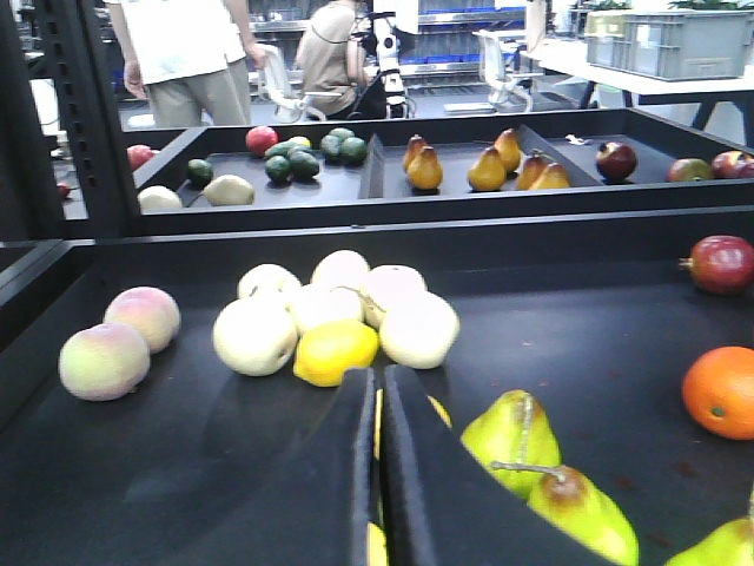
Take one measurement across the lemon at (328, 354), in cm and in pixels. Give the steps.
Physical span ≈ 9.0 cm
Endpoints: (296, 375), (371, 327)
Span in the image = sqrt((371 - 296)^2 + (375 - 327)^2) = 89 px
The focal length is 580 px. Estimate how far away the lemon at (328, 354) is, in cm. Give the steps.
Depth = focal length * physical span / span in the image = 580 * 9.0 / 89 = 58.7 cm
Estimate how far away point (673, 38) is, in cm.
207.7
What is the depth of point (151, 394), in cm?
60.5
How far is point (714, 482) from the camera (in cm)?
46.7
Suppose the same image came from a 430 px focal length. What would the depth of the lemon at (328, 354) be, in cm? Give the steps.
Depth = focal length * physical span / span in the image = 430 * 9.0 / 89 = 43.5 cm
